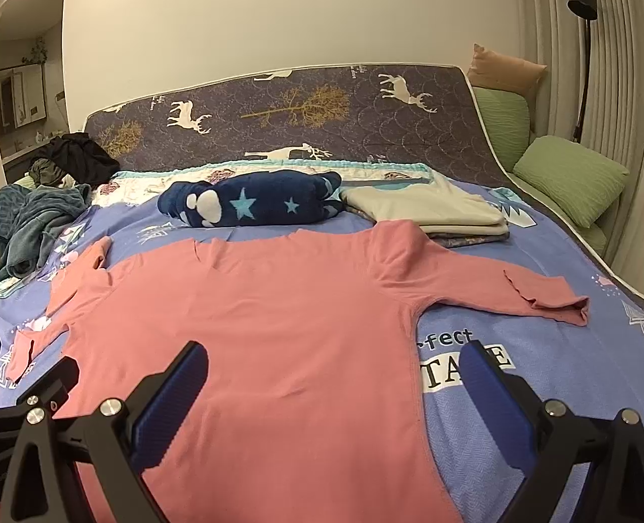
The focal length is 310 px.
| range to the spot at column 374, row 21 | 112.3 centimeters |
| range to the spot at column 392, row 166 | 100.7 centimeters |
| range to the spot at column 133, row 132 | 118.4 centimeters |
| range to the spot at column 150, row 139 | 117.8 centimeters |
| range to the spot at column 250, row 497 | 15.9 centimeters |
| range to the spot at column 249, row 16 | 110.8 centimeters |
